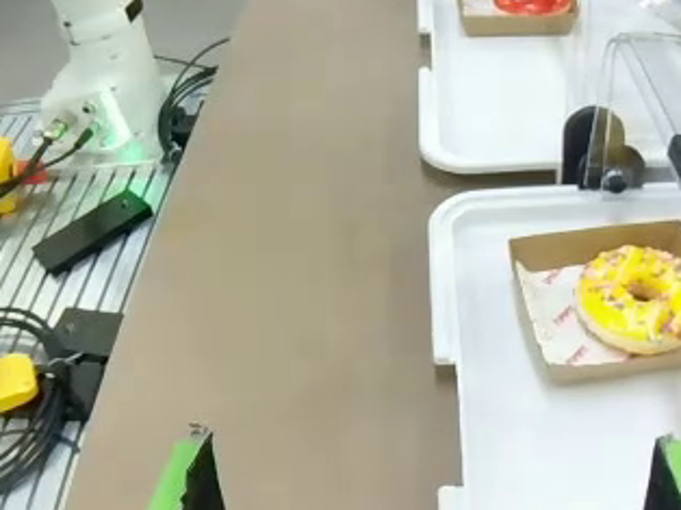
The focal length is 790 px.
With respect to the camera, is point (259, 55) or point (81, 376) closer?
point (81, 376)

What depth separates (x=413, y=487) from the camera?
1.589 feet

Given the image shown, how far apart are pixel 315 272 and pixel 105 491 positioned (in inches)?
9.60

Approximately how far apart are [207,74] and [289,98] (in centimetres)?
32.9

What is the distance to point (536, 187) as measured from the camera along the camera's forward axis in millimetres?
681

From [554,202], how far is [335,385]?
236 mm

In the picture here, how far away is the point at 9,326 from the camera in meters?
0.810

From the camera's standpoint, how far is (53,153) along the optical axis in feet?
3.360

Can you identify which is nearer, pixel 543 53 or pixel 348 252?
pixel 348 252

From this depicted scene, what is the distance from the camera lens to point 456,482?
1.581 feet

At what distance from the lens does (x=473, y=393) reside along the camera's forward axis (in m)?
0.519

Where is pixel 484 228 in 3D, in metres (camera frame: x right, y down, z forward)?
(0.117, -0.021, 0.630)

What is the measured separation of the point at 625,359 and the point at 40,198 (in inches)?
31.97

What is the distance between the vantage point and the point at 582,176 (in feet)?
2.054

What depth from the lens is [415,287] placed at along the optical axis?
61.4 cm

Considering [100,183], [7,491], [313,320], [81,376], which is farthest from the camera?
[100,183]

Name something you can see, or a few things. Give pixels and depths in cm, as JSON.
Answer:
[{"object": "yellow donut", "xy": [638, 300], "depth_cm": 53.0}]

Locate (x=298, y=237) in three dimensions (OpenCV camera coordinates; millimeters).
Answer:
(-37, -15, 677)
